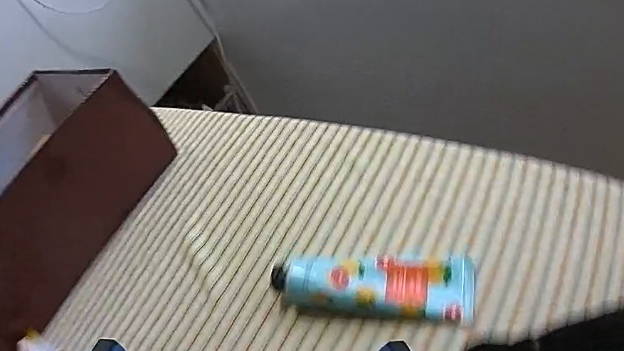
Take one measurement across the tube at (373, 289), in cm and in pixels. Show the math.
Actual span: about 3.1 cm
Opposite edges: (373, 318), (374, 257)
Span in pixels = sqrt((374 - 373)^2 + (318 - 257)^2) = 61 px
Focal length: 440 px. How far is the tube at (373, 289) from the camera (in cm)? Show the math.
Depth = focal length * actual span / span in pixels = 440 * 3.1 / 61 = 22.4 cm
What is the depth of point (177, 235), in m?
0.312
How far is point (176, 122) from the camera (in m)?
0.400
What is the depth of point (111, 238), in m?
0.345
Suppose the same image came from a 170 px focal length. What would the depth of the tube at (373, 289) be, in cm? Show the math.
Depth = focal length * actual span / span in pixels = 170 * 3.1 / 61 = 8.6 cm
